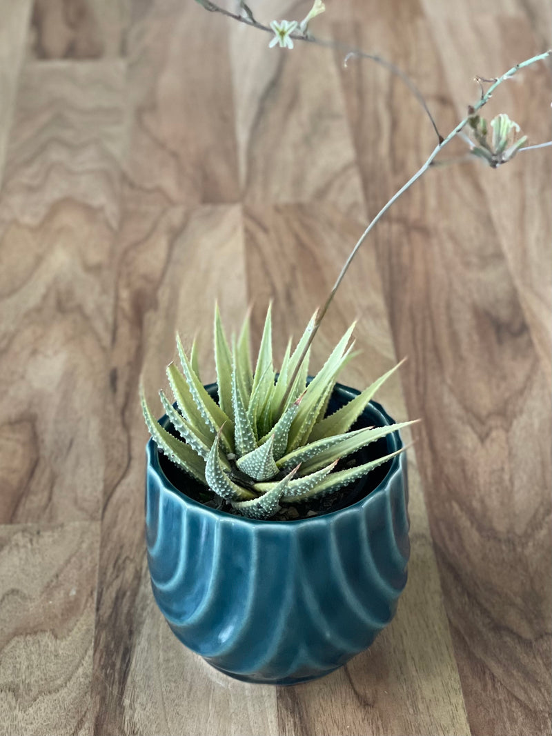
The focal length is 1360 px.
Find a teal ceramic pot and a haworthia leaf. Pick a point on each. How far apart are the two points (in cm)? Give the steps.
Teal ceramic pot: pixel (280, 570), depth ≈ 46.9 cm
Haworthia leaf: pixel (335, 447), depth ≈ 49.0 cm
Offset across the image ≈ 4.6 cm
Depth offset = 49.0 − 46.9 = 2.1 cm
Total distance = √(offset across the image² + depth offset²) = √(4.6² + 2.1²) = 5.1 cm
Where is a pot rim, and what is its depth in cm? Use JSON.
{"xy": [278, 525], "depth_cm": 46.2}
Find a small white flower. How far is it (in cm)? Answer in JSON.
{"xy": [498, 139], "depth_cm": 42.3}
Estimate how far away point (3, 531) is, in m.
0.591
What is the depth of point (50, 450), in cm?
63.2
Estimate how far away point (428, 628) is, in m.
0.555
